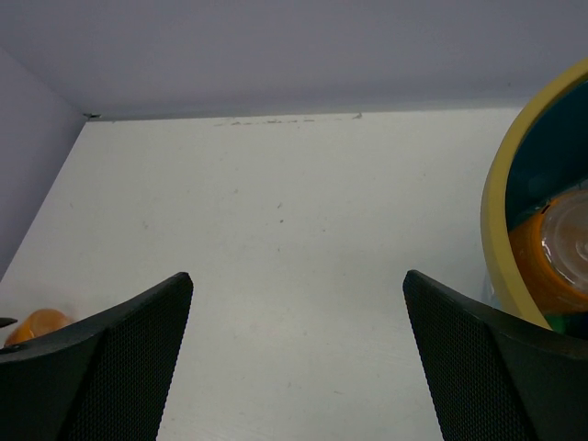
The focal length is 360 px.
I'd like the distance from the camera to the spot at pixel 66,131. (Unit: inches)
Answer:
33.6 inches
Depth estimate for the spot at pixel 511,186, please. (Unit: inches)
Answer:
9.7 inches
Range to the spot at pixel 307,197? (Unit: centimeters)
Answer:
56.3 centimeters
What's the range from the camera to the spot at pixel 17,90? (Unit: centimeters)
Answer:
75.4 centimeters
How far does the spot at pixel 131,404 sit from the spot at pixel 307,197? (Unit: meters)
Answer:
0.479 meters
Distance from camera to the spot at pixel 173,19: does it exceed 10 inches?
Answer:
Yes
